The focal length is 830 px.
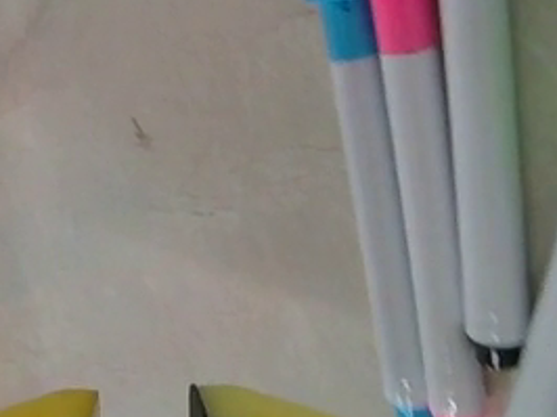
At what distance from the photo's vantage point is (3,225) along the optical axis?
0.979ft

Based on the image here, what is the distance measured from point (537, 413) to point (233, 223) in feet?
0.259

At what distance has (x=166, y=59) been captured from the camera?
194 mm

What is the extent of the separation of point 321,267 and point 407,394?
31 mm

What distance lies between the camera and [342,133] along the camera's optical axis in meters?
0.156

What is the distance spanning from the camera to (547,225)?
13.9 cm

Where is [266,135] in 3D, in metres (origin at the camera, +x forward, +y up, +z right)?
(0.179, 0.016, -0.003)

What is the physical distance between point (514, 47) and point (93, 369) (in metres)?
0.199

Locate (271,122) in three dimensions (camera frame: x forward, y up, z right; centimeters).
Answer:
(17.6, 1.8, -0.2)

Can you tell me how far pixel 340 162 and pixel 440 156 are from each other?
3.0cm

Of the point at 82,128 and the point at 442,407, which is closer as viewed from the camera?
the point at 442,407

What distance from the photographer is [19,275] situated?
30.3 centimetres

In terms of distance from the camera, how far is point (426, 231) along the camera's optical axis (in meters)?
0.148

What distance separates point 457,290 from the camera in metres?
0.150

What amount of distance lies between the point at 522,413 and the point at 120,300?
136mm

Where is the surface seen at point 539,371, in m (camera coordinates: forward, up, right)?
(0.142, -0.025, 0.040)

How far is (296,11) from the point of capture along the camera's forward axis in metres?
0.160

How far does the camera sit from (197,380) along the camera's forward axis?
23.6 centimetres

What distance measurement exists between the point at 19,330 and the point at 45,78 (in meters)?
0.126
